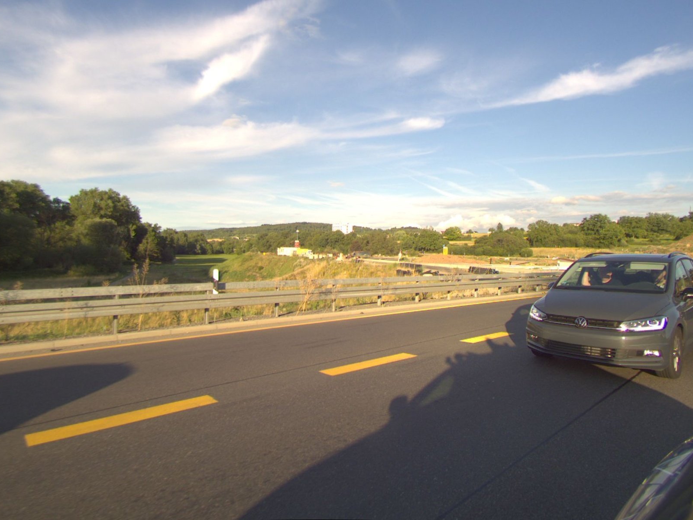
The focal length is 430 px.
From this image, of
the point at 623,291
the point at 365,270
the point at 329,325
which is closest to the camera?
the point at 623,291

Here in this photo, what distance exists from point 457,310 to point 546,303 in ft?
21.1

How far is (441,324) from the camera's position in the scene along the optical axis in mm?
10128

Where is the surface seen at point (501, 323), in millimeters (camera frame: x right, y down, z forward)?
(3635, 1420, 10331)

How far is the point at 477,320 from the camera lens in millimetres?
10891

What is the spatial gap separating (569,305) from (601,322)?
0.47m

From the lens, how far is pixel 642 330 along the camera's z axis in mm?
5530

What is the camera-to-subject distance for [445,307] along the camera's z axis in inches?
534

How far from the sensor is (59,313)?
7535 mm

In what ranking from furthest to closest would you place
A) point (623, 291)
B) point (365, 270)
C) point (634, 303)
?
point (365, 270) > point (623, 291) > point (634, 303)

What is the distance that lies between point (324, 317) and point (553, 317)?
5.85 m

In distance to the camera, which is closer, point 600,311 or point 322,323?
point 600,311

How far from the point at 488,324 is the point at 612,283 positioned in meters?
3.03

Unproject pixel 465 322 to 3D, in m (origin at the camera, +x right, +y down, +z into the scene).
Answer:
(2.83, 1.42, 10.42)

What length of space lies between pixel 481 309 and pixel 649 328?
25.1ft

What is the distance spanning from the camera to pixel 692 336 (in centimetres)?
626

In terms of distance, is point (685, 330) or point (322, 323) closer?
point (685, 330)

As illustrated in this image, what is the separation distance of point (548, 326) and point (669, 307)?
4.62ft

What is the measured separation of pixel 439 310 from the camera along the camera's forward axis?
12729 mm

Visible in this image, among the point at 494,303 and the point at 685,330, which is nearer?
the point at 685,330

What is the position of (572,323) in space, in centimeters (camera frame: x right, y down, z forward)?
(307, 82, 604)

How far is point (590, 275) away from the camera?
25.3ft

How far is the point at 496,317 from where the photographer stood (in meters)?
11.3
